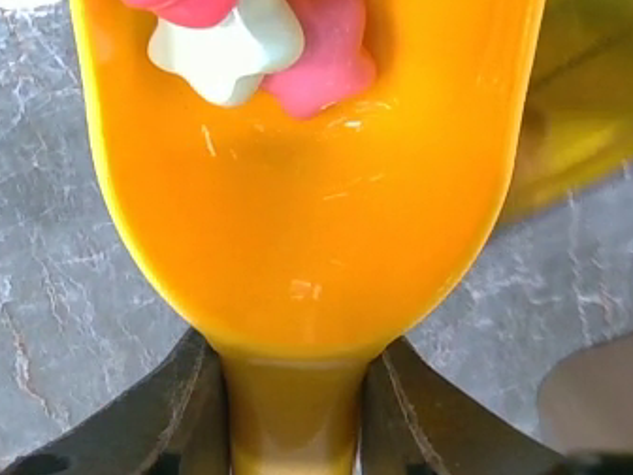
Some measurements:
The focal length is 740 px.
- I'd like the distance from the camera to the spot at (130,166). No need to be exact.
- 11 cm
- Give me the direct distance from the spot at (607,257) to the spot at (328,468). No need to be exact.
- 18 cm
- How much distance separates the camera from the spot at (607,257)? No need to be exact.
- 27 cm
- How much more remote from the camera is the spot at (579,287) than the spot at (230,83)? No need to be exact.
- 16 cm
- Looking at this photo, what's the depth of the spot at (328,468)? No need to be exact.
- 13 cm
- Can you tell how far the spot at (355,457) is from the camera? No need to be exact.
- 13 cm
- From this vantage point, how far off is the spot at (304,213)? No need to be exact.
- 12 cm
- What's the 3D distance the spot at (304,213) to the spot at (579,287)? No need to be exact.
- 18 cm
